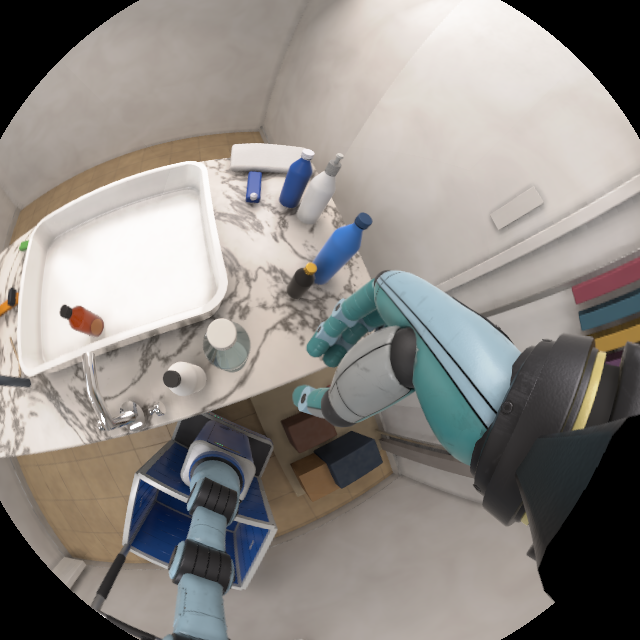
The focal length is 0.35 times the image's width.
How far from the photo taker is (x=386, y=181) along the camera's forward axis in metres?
0.872

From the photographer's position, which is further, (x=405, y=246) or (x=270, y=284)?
(x=405, y=246)

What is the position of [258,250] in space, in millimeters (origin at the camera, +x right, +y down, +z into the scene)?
(-163, -184, 552)

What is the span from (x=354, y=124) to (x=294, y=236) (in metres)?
0.909

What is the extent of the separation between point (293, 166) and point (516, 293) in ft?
2.602

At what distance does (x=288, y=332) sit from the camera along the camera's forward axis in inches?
20.76

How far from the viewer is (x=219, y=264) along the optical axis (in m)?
0.410

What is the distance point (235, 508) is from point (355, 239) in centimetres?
71.0

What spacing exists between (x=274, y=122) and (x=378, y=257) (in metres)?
1.927

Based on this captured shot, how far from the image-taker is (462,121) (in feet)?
1.437

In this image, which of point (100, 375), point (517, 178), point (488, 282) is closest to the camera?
point (100, 375)

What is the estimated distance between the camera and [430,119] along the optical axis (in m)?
0.535

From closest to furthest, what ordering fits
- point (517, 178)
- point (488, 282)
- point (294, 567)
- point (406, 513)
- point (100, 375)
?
point (100, 375) → point (517, 178) → point (488, 282) → point (294, 567) → point (406, 513)

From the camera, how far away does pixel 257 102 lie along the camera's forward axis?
59.26 inches

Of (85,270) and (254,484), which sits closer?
(85,270)

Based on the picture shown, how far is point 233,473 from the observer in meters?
0.554

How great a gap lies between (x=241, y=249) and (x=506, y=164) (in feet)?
2.842

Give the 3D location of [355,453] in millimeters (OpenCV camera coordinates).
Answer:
(205, 771, 1110)

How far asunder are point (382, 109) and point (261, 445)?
6.073ft

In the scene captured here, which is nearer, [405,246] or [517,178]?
[517,178]

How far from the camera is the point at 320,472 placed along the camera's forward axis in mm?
1086

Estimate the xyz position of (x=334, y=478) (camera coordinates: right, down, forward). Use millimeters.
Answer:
(85, 928, 1066)

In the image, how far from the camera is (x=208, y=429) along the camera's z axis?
31.54 inches
